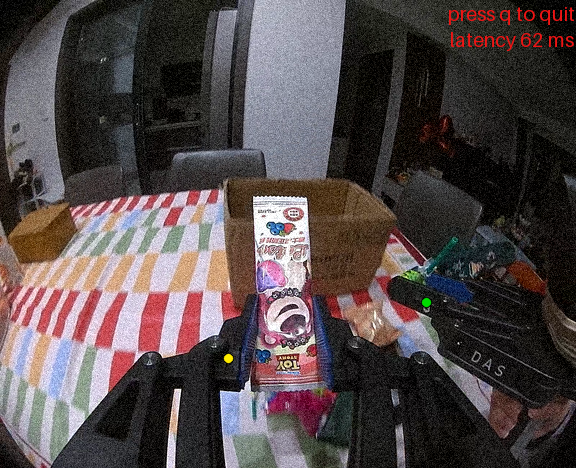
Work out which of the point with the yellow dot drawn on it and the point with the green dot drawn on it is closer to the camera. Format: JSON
{"answer": "point with the yellow dot drawn on it"}
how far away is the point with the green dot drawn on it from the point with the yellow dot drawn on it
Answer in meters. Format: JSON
{"answer_m": 0.119}
